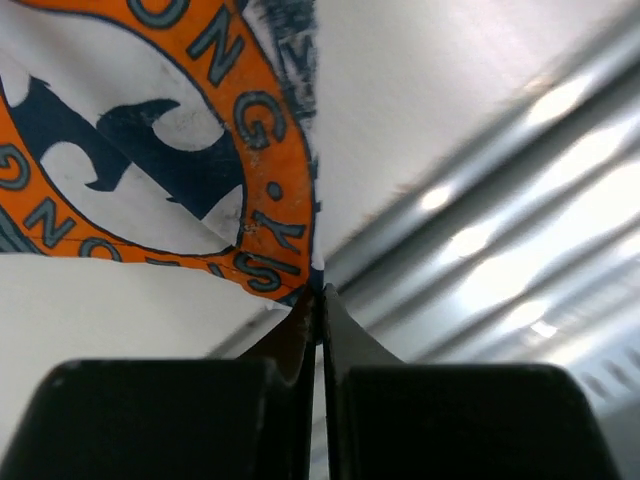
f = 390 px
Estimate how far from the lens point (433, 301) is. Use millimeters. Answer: 180 mm
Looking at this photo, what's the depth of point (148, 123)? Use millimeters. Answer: 145 mm
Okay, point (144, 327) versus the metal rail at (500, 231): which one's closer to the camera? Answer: The metal rail at (500, 231)
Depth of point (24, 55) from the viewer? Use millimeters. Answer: 135 mm
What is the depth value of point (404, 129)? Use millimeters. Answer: 149 mm
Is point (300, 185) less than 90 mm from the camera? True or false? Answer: False
